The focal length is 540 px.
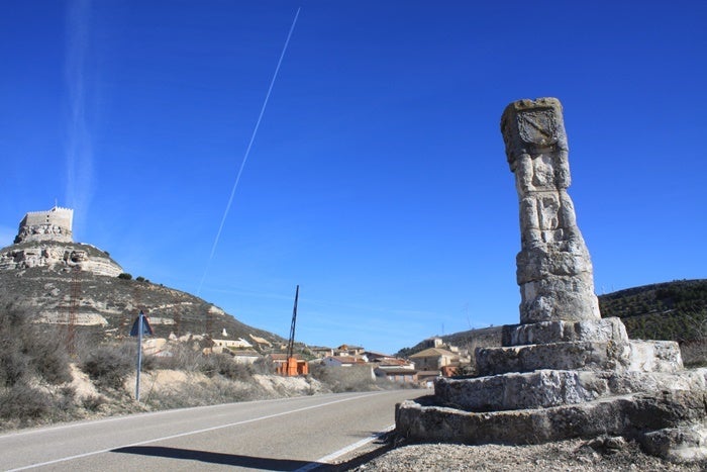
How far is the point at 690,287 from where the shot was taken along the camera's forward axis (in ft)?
101

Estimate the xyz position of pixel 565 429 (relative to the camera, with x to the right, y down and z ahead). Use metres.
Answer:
(1.87, 1.71, 4.79)

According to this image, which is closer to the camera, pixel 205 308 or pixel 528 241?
pixel 528 241

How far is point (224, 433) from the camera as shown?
9312 mm

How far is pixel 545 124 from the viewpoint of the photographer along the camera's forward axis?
729 cm

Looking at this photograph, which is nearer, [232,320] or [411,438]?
[411,438]

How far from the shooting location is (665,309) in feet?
89.9

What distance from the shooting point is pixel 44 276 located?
57188 millimetres

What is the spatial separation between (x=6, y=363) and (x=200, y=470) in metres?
8.30

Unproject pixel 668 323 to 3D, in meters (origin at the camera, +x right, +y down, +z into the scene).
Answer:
(12.74, 3.56, 21.92)

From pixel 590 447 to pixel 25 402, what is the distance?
10890mm

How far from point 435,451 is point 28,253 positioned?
8313 cm

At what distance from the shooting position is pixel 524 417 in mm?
4941

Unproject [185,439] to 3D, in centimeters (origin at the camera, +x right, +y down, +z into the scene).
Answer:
(-267, 322, 859)

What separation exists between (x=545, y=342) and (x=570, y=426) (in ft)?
4.88

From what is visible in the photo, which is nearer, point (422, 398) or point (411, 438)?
point (411, 438)

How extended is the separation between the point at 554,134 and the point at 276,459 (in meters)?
5.64

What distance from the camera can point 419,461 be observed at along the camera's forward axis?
15.1ft

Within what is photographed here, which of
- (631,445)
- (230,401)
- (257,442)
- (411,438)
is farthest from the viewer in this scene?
(230,401)

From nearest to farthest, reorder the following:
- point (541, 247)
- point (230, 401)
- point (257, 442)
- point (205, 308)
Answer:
point (541, 247) → point (257, 442) → point (230, 401) → point (205, 308)

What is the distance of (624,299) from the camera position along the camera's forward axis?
116ft

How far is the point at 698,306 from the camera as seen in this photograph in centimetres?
2527

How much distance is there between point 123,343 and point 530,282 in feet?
55.1
